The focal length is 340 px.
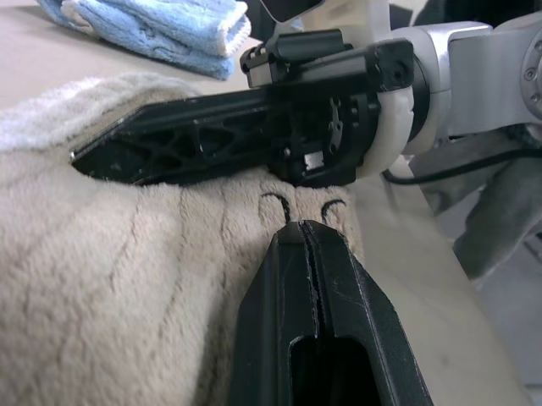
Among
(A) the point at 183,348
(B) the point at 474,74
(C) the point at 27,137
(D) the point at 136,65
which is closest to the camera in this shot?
(A) the point at 183,348

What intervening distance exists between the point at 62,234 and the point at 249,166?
0.07 m

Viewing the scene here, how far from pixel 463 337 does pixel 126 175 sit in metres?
0.13

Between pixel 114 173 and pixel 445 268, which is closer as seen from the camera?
pixel 114 173

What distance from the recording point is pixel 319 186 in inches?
5.19

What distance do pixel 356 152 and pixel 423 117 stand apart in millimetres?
38

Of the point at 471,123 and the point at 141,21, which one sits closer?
the point at 471,123

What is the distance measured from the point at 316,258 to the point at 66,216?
0.05 m

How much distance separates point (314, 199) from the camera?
12.5 centimetres

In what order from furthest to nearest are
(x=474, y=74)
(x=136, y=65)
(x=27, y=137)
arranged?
1. (x=136, y=65)
2. (x=474, y=74)
3. (x=27, y=137)

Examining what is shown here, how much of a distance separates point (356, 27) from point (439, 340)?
4.43 inches

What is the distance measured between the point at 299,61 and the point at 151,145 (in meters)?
0.06

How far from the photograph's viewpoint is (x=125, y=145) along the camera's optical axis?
0.10m

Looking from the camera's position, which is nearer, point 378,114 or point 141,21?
point 378,114

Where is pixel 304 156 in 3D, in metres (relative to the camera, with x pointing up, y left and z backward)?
(0.018, -0.012, -0.125)

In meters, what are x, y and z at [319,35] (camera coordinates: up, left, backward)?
(0.056, -0.016, -0.110)

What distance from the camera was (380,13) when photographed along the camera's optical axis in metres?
0.12

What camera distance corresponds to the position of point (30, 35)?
0.23 m

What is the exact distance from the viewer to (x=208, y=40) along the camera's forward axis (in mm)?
275

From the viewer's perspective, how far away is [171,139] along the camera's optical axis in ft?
0.33

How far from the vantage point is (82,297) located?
60 millimetres

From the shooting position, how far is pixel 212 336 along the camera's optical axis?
68 mm

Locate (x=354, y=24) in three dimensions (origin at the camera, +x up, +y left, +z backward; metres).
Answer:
(0.063, -0.029, -0.117)
